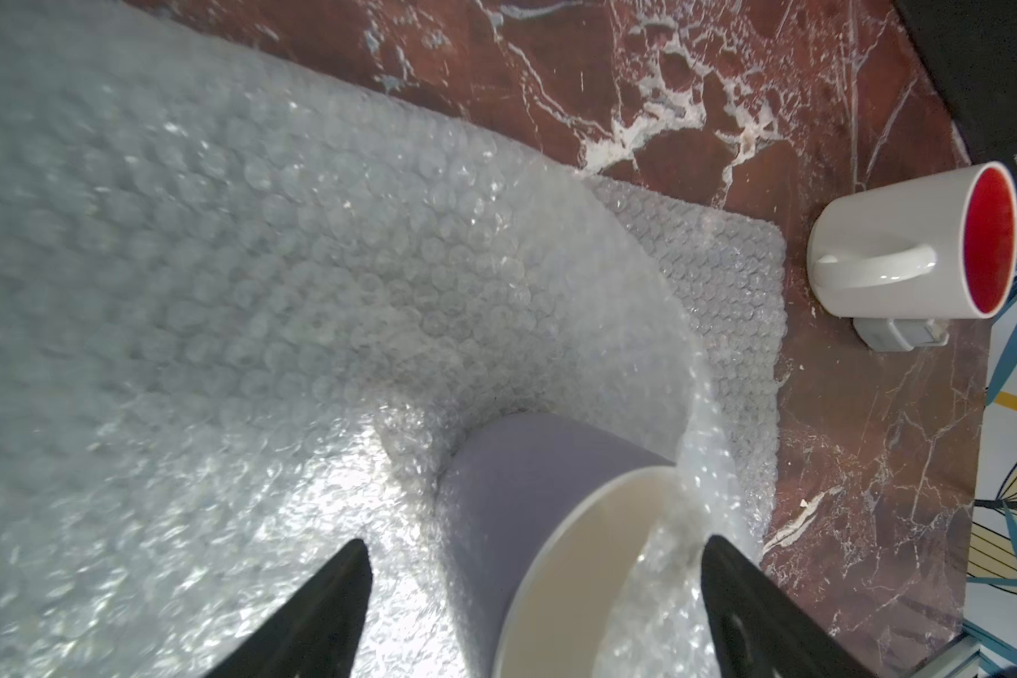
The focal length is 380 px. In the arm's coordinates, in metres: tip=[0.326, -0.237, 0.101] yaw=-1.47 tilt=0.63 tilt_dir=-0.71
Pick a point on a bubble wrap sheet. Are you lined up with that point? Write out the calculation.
Bubble wrap sheet: pixel (300, 276)
Spot straight below the gripper: (532, 549)
Error right in the image ~ -0.053 m
Error up in the image ~ 0.070 m
Image right, in the arm's axes = (cos(yaw), sin(yaw)) = (cos(-1.47), sin(-1.47)) = (0.101, -0.995)
Image up, in the arm's axes = (-sin(yaw), cos(yaw)) = (0.995, 0.101)
Move = error right * image right + error up * image up = -0.053 * (0.101, -0.995) + 0.070 * (0.995, 0.101) = (0.064, 0.060) m
New position = tip + move = (0.326, -0.237) + (0.064, 0.060) = (0.390, -0.177) m
Distance to move = sqrt(0.064**2 + 0.060**2) = 0.088 m
Lined up (within 0.02 m)? 0.088 >= 0.02, so no
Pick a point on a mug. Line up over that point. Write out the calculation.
Mug: pixel (911, 246)
Spot straight below the gripper: (532, 549)
Error right in the image ~ 0.253 m
Error up in the image ~ 0.093 m
Image right, in the arm's axes = (cos(yaw), sin(yaw)) = (cos(-1.47), sin(-1.47)) = (0.101, -0.995)
Image up, in the arm's axes = (-sin(yaw), cos(yaw)) = (0.995, 0.101)
Move = error right * image right + error up * image up = 0.253 * (0.101, -0.995) + 0.093 * (0.995, 0.101) = (0.118, -0.242) m
New position = tip + move = (0.326, -0.237) + (0.118, -0.242) = (0.444, -0.479) m
Distance to move = sqrt(0.118**2 + (-0.242)**2) = 0.269 m
Lined up already (within 0.02 m)? 0.269 >= 0.02, so no
